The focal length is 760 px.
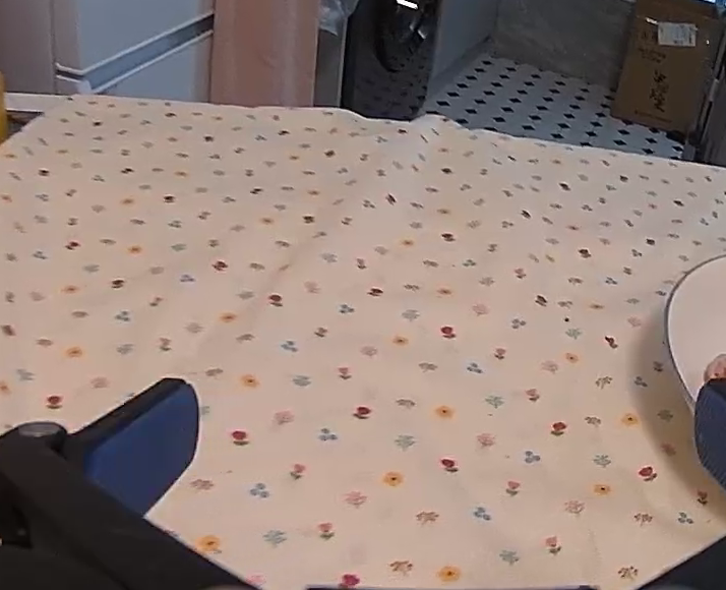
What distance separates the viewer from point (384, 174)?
48.6cm

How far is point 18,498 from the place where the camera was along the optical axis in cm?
8.4

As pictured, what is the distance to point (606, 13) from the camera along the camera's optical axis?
8.305 feet

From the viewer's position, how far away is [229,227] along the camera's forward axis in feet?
1.430

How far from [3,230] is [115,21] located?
71.0cm

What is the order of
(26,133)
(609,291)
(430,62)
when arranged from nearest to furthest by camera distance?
1. (609,291)
2. (26,133)
3. (430,62)

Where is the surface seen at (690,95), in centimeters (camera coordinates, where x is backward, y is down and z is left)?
(-230.2, -65.7, -109.2)

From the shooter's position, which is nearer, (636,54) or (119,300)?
(119,300)

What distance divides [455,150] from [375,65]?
1386mm

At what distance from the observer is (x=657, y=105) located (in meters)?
2.361

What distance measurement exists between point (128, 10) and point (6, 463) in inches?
41.08

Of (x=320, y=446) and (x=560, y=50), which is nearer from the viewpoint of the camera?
(x=320, y=446)

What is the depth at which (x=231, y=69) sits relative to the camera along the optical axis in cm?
125.7

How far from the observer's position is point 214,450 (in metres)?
0.307

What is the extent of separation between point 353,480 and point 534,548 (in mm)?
77

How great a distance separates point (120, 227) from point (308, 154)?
0.497 ft

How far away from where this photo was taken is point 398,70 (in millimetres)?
1985

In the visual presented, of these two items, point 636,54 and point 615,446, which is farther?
point 636,54

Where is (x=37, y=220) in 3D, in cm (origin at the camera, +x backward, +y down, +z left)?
(-41.7, -3.9, 19.3)

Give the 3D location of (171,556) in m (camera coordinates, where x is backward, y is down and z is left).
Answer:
(-0.072, 0.027, 0.020)

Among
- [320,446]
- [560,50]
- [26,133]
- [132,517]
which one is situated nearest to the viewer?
[132,517]

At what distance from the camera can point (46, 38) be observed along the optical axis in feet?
3.050

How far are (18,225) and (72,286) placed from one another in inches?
2.21
